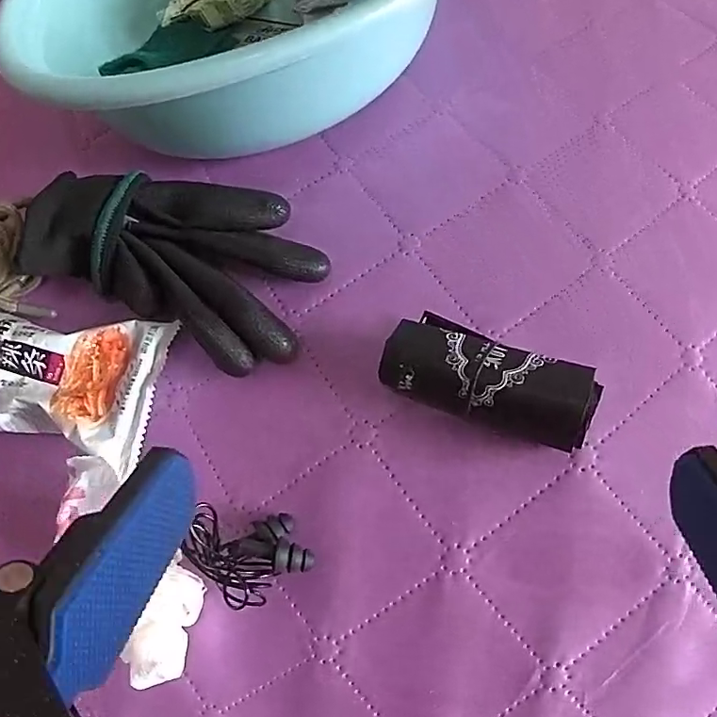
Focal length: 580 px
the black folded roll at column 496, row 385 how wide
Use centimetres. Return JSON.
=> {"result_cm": 2.9}
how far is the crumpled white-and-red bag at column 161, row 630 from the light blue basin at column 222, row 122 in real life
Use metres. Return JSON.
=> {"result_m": 0.205}
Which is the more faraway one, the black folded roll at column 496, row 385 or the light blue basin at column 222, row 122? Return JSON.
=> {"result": "light blue basin"}
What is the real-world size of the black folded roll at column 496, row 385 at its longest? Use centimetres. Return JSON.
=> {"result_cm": 7.8}
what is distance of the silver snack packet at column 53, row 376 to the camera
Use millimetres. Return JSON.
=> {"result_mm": 210}
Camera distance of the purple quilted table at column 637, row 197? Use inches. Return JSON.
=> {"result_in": 10.3}
